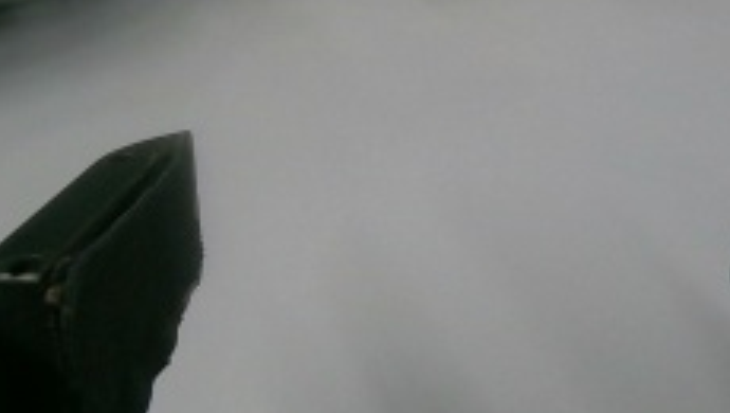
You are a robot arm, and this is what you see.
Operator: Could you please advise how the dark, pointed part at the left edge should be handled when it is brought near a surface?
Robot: It should be moved slowly and gently, so that its tip does not scratch or strike the surface.
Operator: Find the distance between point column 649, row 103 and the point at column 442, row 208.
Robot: around 0.091 meters
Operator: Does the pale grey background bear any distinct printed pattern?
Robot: No, it appears plain.
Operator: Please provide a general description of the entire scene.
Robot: A dark, pointed part, probably a finger of the gripper, enters from the left edge of the view. The rest of the view is filled almost entirely by a plain, pale grey background that is blurry and faintly shaded. No other object can be clearly identified.
